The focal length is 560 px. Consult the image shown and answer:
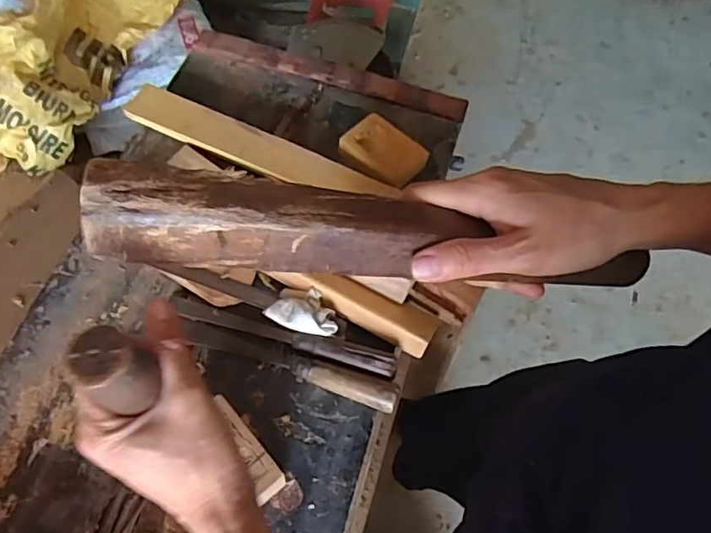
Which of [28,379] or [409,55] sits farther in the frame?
[409,55]

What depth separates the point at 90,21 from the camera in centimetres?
123.7

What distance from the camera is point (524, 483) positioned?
1.083 feet

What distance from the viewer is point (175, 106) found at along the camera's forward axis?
27.27 inches

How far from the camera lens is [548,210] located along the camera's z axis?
31.7cm

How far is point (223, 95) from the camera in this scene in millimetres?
751

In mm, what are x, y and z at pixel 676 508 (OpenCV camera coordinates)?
(157, 119, 283)

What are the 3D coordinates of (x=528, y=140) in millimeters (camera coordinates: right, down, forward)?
(486, -355, 1656)

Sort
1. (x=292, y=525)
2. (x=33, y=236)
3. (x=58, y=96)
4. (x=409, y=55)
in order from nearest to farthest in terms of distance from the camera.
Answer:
(x=292, y=525), (x=33, y=236), (x=58, y=96), (x=409, y=55)

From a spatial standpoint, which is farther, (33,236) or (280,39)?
(280,39)

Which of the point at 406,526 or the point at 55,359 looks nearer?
the point at 55,359

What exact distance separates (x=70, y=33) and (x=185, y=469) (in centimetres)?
123.0

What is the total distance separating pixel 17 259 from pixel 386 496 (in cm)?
84.0

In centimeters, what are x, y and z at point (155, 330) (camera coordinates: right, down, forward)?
(-11.1, 3.6, 30.3)

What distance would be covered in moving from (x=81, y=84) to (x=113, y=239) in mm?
1029

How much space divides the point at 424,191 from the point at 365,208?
40 mm

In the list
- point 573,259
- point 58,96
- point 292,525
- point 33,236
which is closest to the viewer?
point 573,259

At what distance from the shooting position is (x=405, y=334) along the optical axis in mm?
588

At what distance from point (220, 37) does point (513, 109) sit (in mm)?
1143

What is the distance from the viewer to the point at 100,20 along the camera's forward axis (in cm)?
124.3

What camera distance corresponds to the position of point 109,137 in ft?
4.162

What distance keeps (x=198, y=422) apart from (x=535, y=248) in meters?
0.200

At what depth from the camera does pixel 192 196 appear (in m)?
0.296
